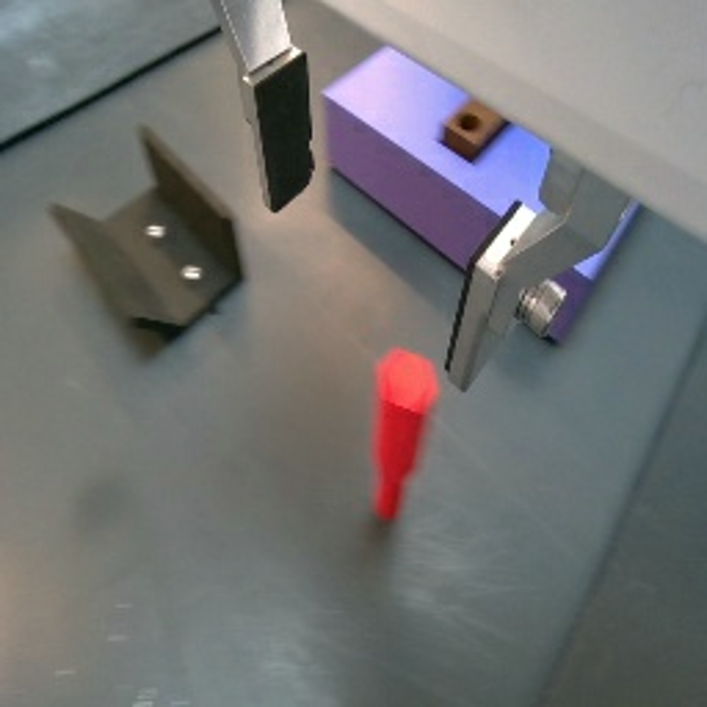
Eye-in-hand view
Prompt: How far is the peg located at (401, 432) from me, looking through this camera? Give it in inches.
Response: 7 inches

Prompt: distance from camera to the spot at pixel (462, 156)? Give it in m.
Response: 0.31 metres

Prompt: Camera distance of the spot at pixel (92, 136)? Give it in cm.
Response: 42 centimetres

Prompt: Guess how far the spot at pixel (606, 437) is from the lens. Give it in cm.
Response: 27 centimetres

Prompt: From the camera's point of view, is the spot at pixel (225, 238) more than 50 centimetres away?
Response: Nope

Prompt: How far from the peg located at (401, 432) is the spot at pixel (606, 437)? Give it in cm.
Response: 17 centimetres

